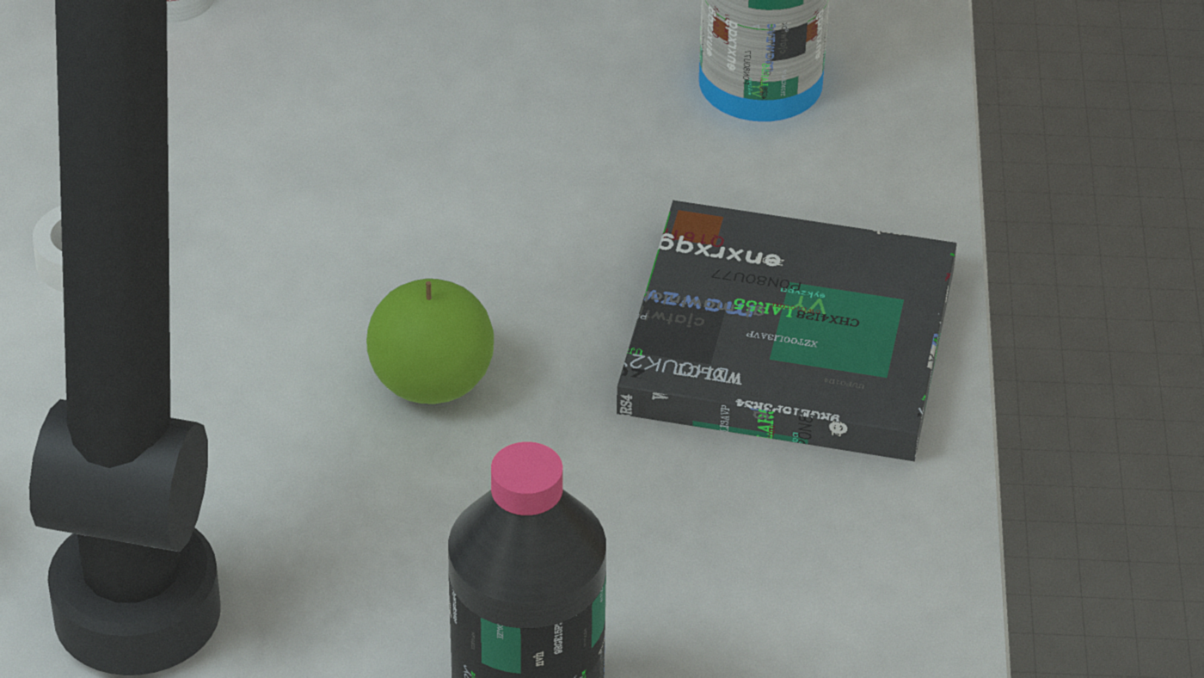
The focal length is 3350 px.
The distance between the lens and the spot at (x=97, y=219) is 1.4 m.
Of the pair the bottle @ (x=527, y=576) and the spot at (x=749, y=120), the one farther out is the spot at (x=749, y=120).
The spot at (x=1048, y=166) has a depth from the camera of 2.9 m.
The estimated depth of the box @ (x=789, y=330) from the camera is 1.7 m.
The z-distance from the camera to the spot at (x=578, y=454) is 1.6 m.
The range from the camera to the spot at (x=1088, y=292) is 2.8 m.
